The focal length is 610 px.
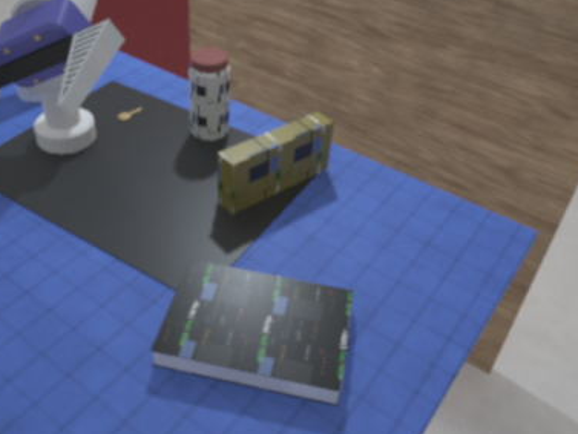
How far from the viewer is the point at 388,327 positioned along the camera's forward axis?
71.6 cm

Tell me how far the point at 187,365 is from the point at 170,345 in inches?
1.06

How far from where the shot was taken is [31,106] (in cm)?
100.6

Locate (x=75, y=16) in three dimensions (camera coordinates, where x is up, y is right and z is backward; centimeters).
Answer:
(17.6, -18.7, -51.5)

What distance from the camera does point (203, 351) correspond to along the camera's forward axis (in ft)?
2.085

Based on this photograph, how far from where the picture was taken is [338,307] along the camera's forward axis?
694mm

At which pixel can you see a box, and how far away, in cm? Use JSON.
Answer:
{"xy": [273, 161], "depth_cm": 83.0}

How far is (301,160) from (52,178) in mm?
361

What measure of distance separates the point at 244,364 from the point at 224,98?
17.36 inches

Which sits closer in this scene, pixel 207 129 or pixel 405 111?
pixel 207 129

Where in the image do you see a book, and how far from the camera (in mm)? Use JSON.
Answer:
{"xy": [256, 332], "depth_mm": 660}

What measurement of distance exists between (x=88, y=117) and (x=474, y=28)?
660 mm

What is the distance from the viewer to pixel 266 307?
686 millimetres

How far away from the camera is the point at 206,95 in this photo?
2.952 feet

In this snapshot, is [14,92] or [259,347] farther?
[14,92]

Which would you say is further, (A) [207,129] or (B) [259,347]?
(A) [207,129]

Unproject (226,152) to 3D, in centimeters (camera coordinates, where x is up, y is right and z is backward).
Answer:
(8.5, -8.4, -79.8)

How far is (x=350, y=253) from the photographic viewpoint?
2.624 feet

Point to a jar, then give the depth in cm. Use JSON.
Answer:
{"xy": [209, 94], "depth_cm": 89.8}

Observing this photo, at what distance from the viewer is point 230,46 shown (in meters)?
1.382
